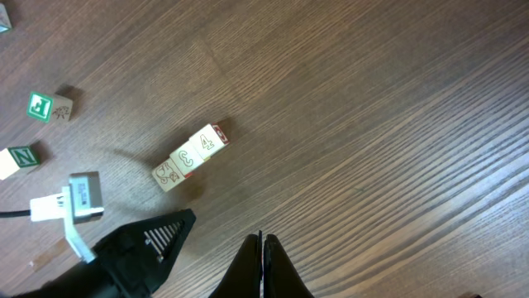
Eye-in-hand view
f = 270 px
> How much reach is still needed along the approach axis to get level with the cube seen at (48,107), in inches? Digits only.
9.0
> Tell me whether the cube seen at (48,107) is left or right of the end effector.
left
